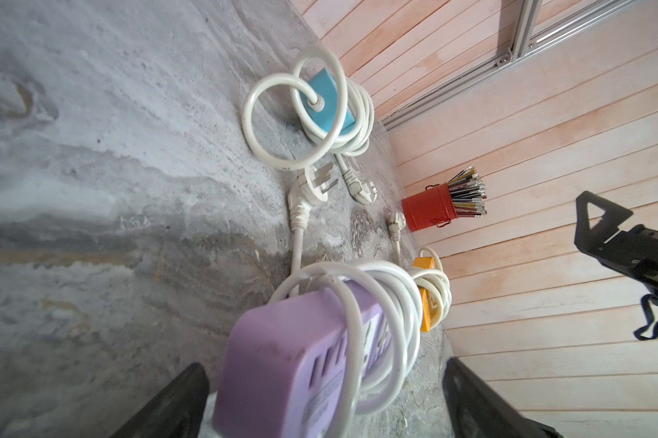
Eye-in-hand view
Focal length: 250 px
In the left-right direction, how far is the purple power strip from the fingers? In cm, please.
left: 1.3
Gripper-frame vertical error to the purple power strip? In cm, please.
up: 1.5
